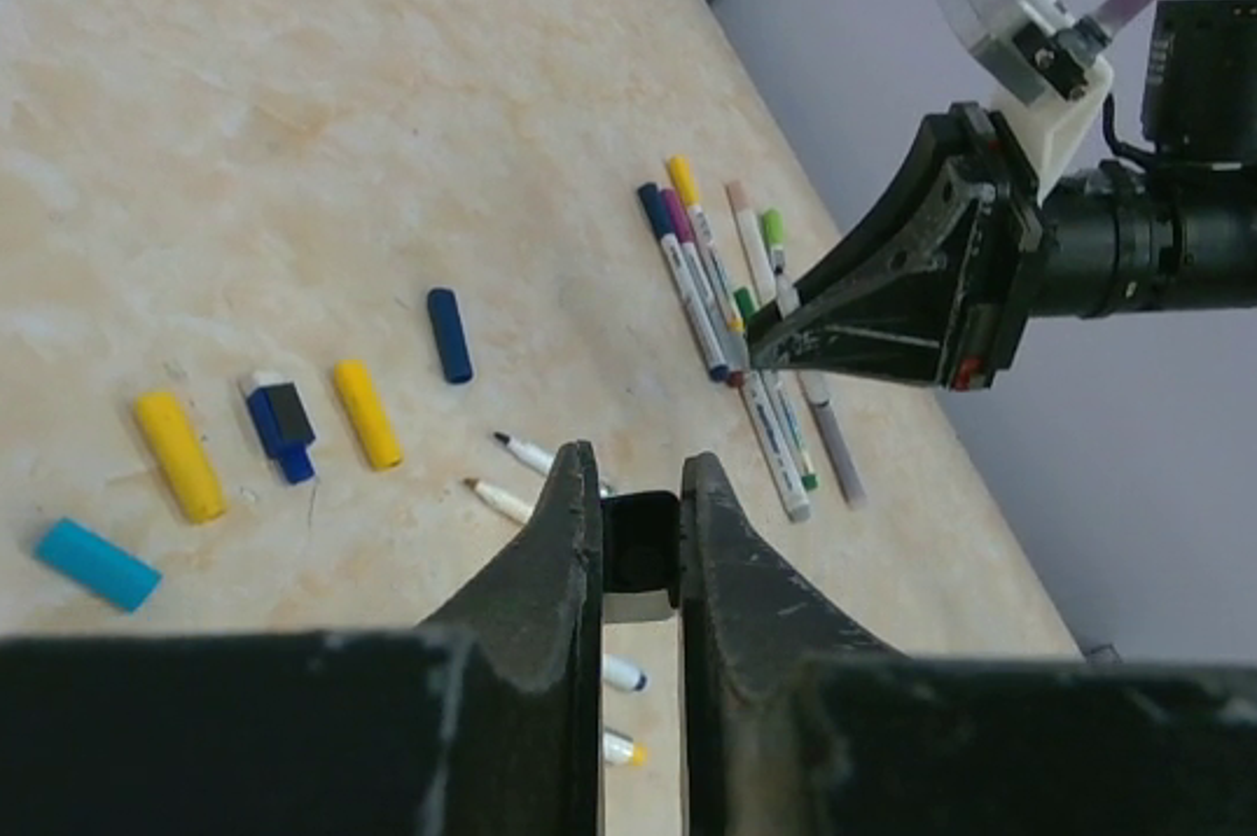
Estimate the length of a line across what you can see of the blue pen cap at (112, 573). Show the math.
Actual size ≈ 3.0 cm
Edge pixels: (48, 535), (148, 595)
Apparent size = √((148 − 48)² + (595 − 535)²) = 117 px
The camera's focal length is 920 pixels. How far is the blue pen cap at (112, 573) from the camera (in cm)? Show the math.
Depth = focal length × actual size ÷ apparent size = 920 × 3.0 ÷ 117 = 23.6 cm
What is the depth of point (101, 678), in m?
0.034
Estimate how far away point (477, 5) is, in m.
0.557
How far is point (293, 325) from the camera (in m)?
0.338
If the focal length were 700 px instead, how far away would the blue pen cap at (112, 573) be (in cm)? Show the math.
Depth = focal length × actual size ÷ apparent size = 700 × 3.0 ÷ 117 = 17.9 cm
